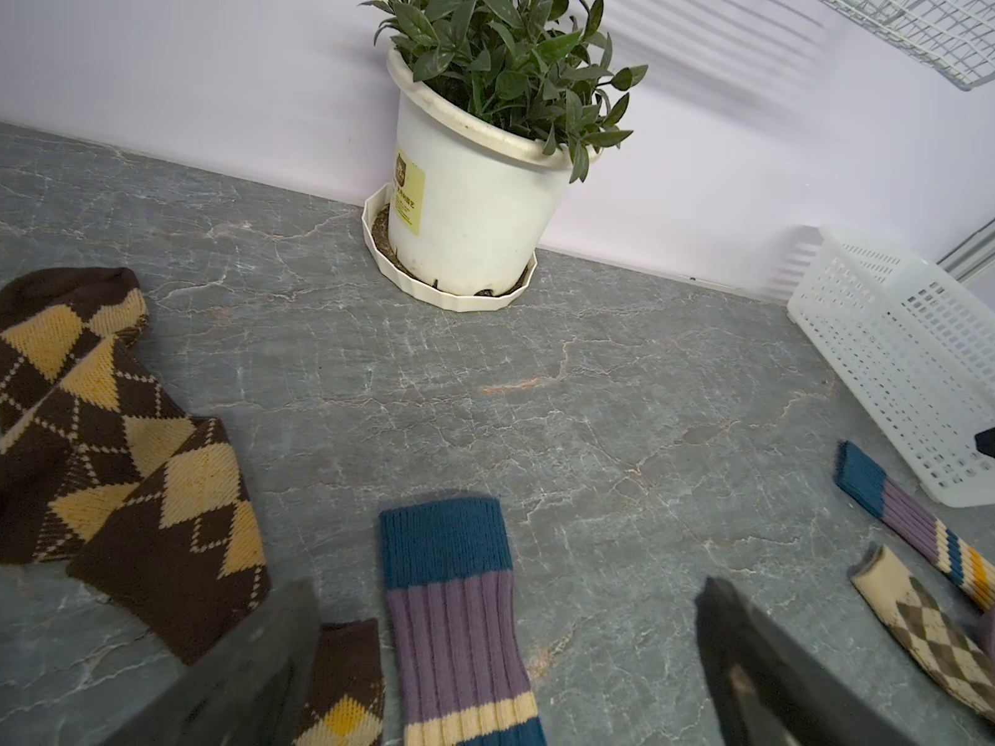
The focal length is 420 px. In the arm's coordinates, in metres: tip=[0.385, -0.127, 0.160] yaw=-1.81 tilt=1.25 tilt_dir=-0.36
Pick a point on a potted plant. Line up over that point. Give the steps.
Potted plant: at (510, 115)
Where the gripper would land: (391, 700)
Error right in the image ~ 0.004 m
Error up in the image ~ 0.255 m
Image right, in the arm's axes = (cos(yaw), sin(yaw)) = (cos(-1.81), sin(-1.81)) = (-0.237, -0.972)
Image up, in the arm's axes = (-sin(yaw), cos(yaw)) = (0.972, -0.237)
Move = error right * image right + error up * image up = 0.004 * (-0.237, -0.972) + 0.255 * (0.972, -0.237) = (0.247, -0.064) m
Target = tip + move = (0.385, -0.127) + (0.247, -0.064) = (0.632, -0.191) m
Distance to move = sqrt(0.247**2 + (-0.064)**2) = 0.255 m
Lined up already (within 0.02 m)? 0.255 >= 0.02, so no
